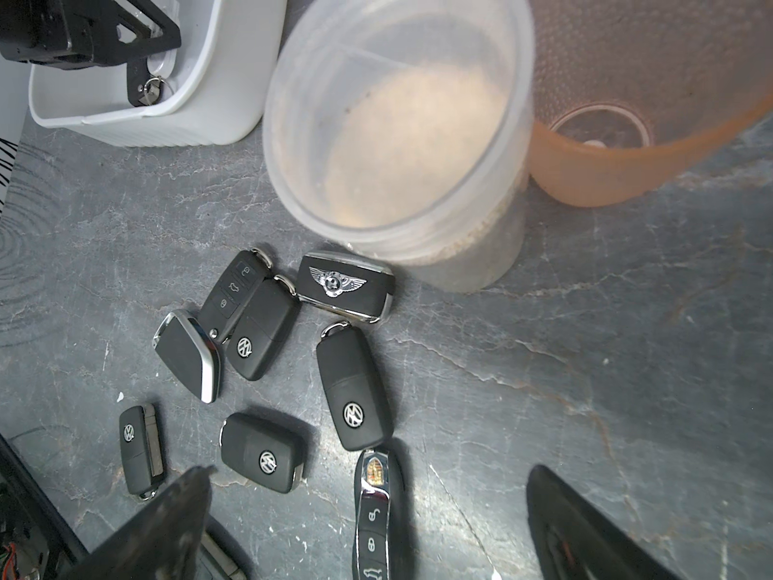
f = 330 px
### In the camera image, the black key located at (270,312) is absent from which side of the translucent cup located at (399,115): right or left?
right

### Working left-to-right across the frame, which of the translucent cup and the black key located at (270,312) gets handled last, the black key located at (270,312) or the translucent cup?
the translucent cup

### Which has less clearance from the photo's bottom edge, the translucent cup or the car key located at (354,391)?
the car key

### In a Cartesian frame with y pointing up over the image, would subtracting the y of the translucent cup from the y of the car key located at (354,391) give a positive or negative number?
negative

